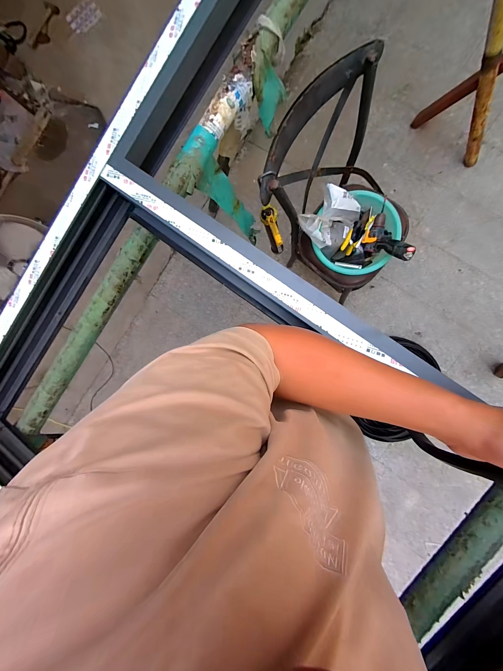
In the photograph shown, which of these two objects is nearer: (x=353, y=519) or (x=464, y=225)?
(x=353, y=519)

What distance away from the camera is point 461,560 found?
1.357 ft

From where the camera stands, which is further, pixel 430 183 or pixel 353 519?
pixel 430 183

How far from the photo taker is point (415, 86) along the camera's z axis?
4.578 ft

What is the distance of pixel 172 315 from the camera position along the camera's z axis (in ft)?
5.33

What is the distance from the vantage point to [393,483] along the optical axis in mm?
1450

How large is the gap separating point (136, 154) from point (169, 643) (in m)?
0.58

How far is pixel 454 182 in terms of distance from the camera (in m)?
1.38

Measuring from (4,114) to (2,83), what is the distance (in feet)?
0.57

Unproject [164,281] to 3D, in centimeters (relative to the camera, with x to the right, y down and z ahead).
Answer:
(-57.9, -36.1, 164.2)

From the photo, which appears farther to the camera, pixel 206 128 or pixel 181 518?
pixel 206 128

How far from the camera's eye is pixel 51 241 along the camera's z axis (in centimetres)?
44.3

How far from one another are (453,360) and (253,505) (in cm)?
166.9

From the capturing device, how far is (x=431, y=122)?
140.2 cm

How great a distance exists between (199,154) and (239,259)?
27.1cm

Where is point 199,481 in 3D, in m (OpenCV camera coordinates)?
(-0.029, 0.081, 0.137)

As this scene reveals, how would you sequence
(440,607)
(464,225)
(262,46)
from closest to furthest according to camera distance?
1. (440,607)
2. (262,46)
3. (464,225)

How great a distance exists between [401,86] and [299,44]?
690 mm

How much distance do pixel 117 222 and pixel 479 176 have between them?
187.0 cm

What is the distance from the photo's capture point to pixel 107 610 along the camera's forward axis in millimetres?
93

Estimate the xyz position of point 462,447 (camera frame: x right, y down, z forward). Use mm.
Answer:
(220, 116, 256)

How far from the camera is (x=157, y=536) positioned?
4.46 inches

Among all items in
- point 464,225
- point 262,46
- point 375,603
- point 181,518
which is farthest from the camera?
point 464,225
